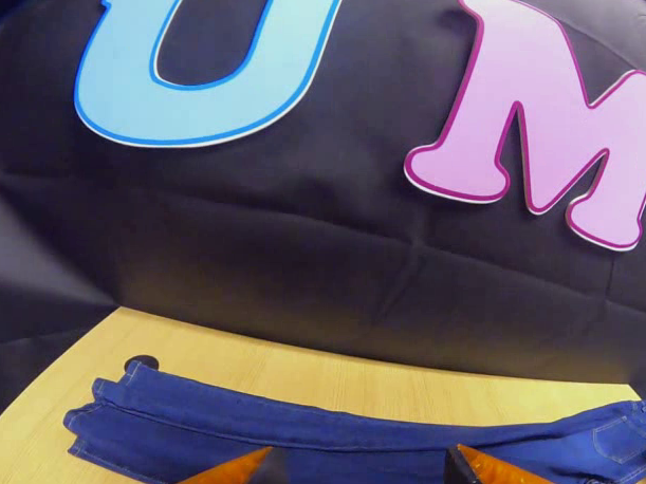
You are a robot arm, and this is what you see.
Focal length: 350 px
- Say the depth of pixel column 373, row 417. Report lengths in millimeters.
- 369 millimetres.
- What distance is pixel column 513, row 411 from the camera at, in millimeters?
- 402 millimetres.
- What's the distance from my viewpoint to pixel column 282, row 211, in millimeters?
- 372 millimetres.
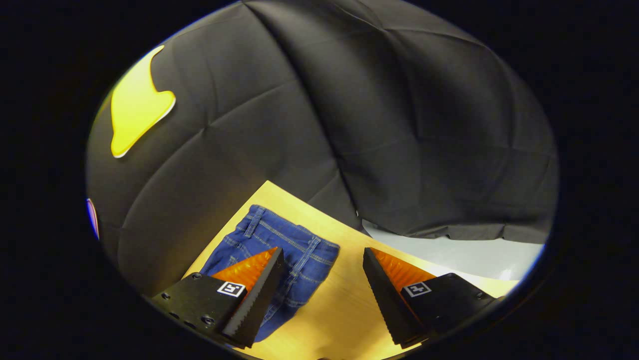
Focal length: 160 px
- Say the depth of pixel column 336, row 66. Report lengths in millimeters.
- 305 millimetres.
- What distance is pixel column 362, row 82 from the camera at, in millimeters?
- 323 millimetres.
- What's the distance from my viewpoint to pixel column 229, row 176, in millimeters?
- 291 millimetres.
